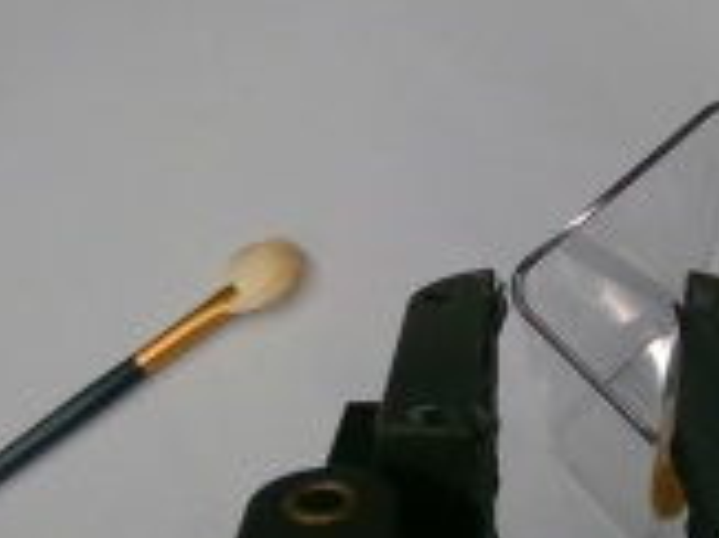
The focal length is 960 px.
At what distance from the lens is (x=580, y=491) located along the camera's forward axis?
25.1 cm

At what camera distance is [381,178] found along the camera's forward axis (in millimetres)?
308

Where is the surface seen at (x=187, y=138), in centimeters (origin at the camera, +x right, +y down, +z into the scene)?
(-5.6, -4.4, 33.3)

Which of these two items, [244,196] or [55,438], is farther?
[244,196]

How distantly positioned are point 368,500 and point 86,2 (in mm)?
339

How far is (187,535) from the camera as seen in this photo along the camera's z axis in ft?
0.894

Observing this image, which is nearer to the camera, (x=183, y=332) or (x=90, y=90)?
(x=183, y=332)

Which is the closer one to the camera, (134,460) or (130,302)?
(134,460)

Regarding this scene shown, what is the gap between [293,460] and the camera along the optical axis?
0.275m

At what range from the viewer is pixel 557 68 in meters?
0.311

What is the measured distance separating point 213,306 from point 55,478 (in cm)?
6.6

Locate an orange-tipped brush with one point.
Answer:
(663,482)

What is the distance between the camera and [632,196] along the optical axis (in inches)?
7.03

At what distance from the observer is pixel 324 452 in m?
0.273

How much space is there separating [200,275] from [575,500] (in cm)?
13.5

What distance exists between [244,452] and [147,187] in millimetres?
100

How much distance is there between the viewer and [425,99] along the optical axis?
12.50 inches

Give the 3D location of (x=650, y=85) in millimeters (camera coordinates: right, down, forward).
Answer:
(94, -59, 300)
